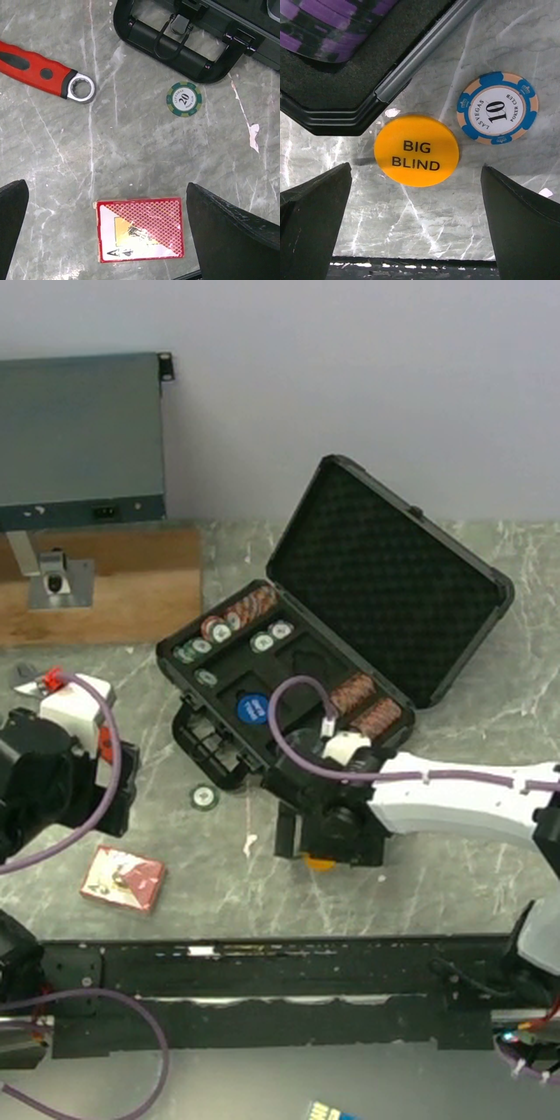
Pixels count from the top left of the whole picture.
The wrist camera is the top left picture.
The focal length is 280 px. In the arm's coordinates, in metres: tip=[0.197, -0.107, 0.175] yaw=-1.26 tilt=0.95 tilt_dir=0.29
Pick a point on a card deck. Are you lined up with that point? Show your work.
Card deck: pixel (140, 229)
Going straight down, the gripper lands at: (108, 180)
Gap right in the picture ≈ 0.035 m
Gap up in the picture ≈ -0.051 m
Picture right, in the arm's axes = (cos(yaw), sin(yaw)) = (cos(-1.26), sin(-1.26)) = (0.306, -0.952)
Picture up, in the arm's axes = (-sin(yaw), cos(yaw)) = (0.952, 0.306)
Move = gap right × picture right + gap up × picture up = 0.035 × (0.306, -0.952) + (-0.051) × (0.952, 0.306) = (-0.038, -0.049) m
Goal = tip + move = (0.197, -0.107) + (-0.038, -0.049) = (0.159, -0.156) m
Distance to move = √((-0.038)² + (-0.049)²) = 0.062 m
Lined up (within 0.02 m)? 0.062 ≥ 0.02, so no
